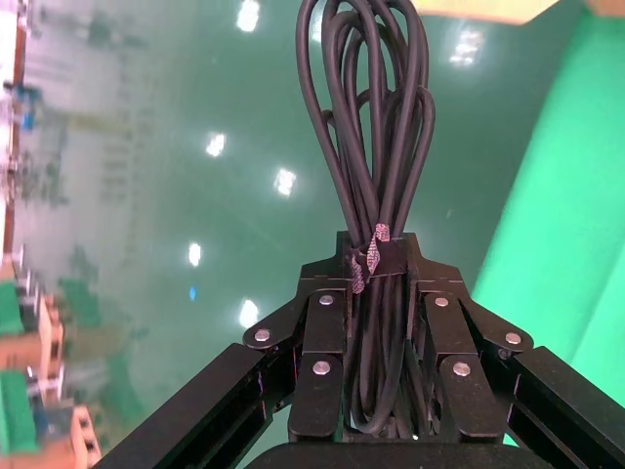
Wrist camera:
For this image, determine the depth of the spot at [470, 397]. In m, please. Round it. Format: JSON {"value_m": 0.08}
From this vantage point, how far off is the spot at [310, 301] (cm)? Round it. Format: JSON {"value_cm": 12}
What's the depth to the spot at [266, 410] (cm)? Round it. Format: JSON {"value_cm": 11}
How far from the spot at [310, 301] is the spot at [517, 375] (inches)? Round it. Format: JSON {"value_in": 2}
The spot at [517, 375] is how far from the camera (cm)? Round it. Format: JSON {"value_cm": 10}
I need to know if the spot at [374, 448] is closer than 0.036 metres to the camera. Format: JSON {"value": false}
